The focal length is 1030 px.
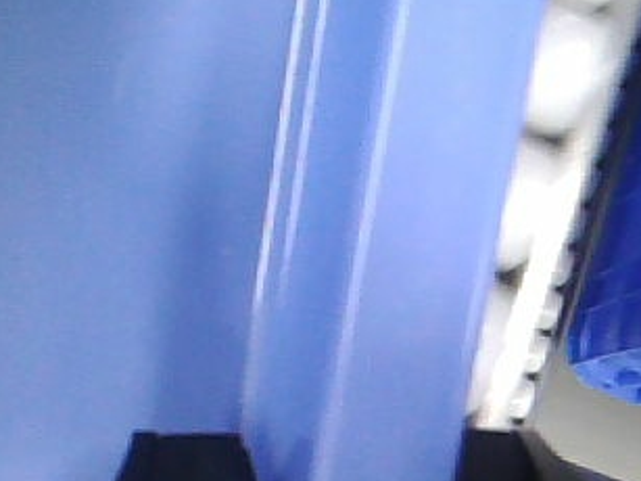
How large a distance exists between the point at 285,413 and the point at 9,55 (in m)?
0.083

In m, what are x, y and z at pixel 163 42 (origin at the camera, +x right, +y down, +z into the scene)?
(-0.025, -0.032, 0.166)

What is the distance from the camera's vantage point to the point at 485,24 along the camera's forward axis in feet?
0.325

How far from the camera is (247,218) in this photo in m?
0.165

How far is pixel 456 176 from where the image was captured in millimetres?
100

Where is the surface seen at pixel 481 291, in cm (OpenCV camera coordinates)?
(1.6, 0.5, 10.2)

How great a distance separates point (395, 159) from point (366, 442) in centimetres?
2.7

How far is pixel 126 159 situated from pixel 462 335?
0.265 ft

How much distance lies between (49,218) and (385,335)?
80 mm

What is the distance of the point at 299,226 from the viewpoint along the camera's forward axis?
0.462ft

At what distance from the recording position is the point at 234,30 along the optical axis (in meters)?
0.167

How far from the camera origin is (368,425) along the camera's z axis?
99 mm

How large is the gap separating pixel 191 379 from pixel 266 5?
0.061 metres

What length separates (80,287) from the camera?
16.3 centimetres

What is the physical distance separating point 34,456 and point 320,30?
0.257ft

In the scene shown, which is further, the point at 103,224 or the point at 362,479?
the point at 103,224

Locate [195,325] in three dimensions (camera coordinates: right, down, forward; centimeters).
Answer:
(-2.0, 1.3, 16.3)

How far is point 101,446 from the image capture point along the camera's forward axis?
162 millimetres

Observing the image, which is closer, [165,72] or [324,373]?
[324,373]

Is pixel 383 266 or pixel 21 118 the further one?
pixel 21 118

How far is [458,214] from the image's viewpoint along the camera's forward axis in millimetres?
100
